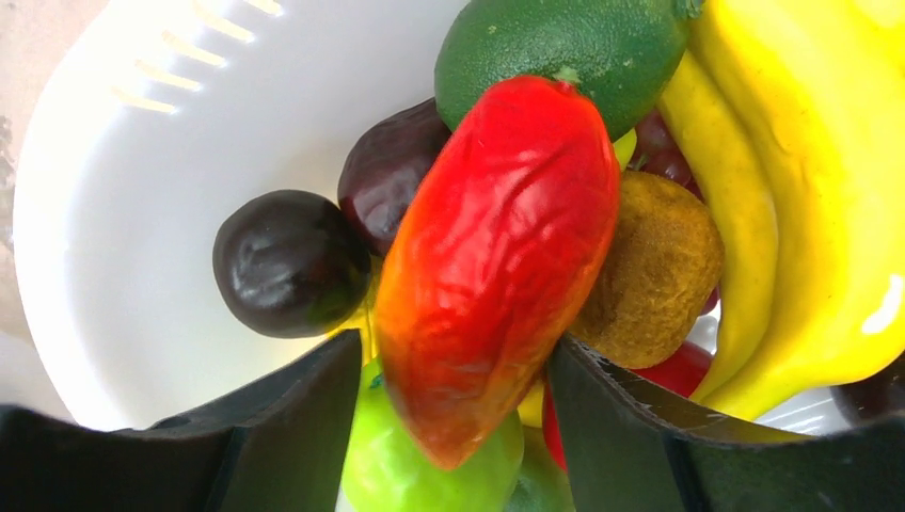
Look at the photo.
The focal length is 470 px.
Operator: Is the yellow banana at (811, 213) lost if only the right half of the frame is kept?
Robot: No.
Operator: Suppose the frame gets spun around a half turn. Would the brown fruit at (656, 272) then be to the right or left of the yellow banana at (811, 213)?
Robot: Right.
Operator: Would someone who claims the brown fruit at (656, 272) lies right of the image centre be mistaken?
Robot: No.
Operator: To centre the bin at (117, 224) by extending the frame, which side should I extend, right or left?
Robot: Left.
